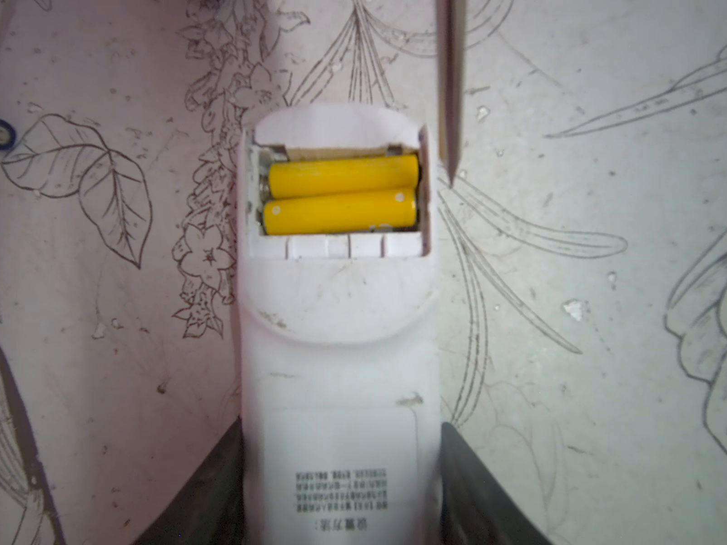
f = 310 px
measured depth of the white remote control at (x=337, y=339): 8.0 centimetres
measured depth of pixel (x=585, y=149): 10.0 centimetres
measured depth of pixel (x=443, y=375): 10.0 centimetres
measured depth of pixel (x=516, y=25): 10.1 centimetres
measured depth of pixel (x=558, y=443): 10.0 centimetres
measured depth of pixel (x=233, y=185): 10.2 centimetres
